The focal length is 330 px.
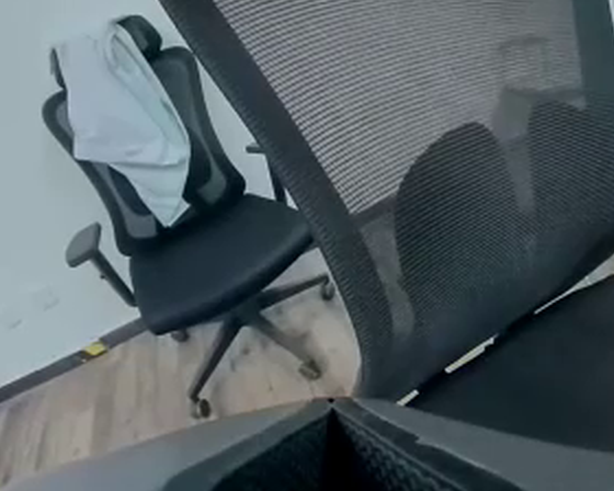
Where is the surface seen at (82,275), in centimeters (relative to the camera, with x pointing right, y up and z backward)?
(-91.1, -12.3, -120.9)

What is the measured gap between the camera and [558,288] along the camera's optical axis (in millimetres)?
366

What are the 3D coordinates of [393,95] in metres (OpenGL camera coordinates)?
(0.070, 0.123, -0.250)

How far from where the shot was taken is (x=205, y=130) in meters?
1.048

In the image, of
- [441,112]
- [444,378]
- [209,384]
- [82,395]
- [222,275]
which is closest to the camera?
[441,112]

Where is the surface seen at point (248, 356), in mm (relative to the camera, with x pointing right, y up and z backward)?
(-202, -383, -1110)

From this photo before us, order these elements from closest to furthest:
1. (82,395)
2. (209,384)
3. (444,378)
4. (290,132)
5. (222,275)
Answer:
(290,132), (444,378), (222,275), (209,384), (82,395)

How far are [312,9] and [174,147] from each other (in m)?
0.874

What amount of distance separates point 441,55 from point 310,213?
183mm

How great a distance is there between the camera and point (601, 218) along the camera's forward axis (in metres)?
0.331

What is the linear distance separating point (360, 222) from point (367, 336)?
0.315 ft

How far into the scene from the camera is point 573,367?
0.339 m

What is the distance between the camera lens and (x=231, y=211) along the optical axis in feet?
3.507

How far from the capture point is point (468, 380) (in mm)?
393

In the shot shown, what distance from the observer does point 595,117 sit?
0.296 meters

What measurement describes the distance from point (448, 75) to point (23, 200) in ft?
4.566

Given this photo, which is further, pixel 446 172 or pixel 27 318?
pixel 27 318

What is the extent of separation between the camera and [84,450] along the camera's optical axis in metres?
0.951

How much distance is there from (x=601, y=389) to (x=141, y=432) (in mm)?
1213

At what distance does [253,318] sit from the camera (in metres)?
1.070

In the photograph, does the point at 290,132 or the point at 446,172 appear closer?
the point at 290,132

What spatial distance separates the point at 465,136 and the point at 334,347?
2.871 ft

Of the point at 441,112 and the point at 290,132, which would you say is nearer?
the point at 290,132
